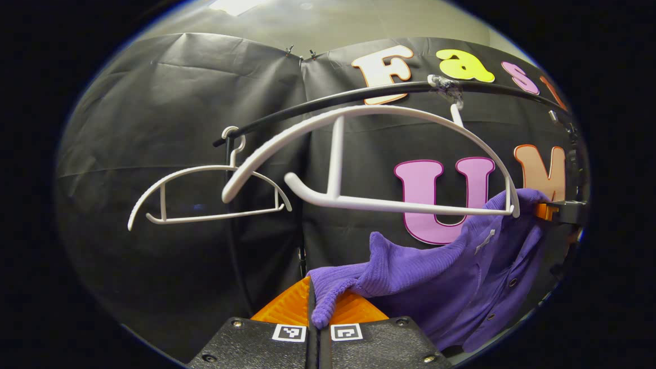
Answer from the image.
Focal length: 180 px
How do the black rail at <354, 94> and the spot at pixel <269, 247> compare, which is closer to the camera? the black rail at <354, 94>
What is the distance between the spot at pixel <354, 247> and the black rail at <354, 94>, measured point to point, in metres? 0.518 metres
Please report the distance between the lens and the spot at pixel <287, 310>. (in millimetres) 76 millimetres
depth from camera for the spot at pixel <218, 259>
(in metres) 0.364 metres
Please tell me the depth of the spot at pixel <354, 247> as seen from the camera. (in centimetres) 56.2 centimetres
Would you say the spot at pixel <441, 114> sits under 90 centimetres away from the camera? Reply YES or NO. YES
